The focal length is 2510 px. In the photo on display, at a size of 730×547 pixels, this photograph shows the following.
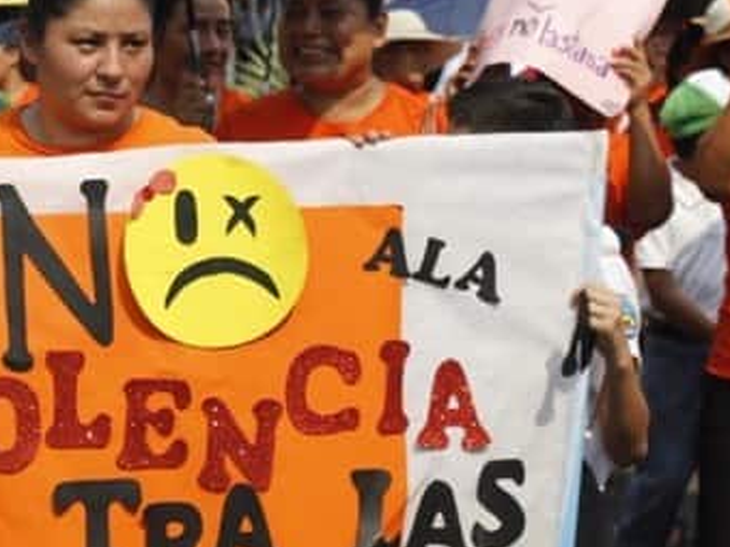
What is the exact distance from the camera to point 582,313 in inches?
160

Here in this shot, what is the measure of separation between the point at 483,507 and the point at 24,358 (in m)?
0.78

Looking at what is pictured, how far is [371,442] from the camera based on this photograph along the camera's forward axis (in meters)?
4.04

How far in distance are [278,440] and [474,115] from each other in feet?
2.50

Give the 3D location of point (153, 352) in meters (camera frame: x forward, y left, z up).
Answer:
(3.96, 0.33, -0.12)

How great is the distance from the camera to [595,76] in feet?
16.9

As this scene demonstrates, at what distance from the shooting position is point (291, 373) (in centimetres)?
401

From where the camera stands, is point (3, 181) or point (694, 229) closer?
point (3, 181)

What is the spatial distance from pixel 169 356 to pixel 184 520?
10.5 inches

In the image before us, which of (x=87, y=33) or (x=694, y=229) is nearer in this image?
(x=87, y=33)

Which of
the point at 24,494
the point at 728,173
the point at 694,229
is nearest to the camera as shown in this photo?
the point at 24,494

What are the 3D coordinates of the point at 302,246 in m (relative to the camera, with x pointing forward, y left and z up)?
(4.02, 0.10, 0.04)

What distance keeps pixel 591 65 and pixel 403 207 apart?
3.96ft

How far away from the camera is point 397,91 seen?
18.2 ft

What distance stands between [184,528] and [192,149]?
0.61 meters

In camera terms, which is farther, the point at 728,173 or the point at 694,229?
the point at 694,229

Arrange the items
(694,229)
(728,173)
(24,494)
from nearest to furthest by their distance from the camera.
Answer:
(24,494) → (728,173) → (694,229)

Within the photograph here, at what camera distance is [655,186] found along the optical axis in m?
5.45

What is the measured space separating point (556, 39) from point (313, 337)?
135 centimetres

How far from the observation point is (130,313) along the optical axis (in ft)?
13.0

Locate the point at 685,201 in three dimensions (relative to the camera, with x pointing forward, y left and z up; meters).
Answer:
(7.53, -0.95, 0.21)

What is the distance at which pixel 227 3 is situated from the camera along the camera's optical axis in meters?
6.27

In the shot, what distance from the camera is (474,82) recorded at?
4.85 metres
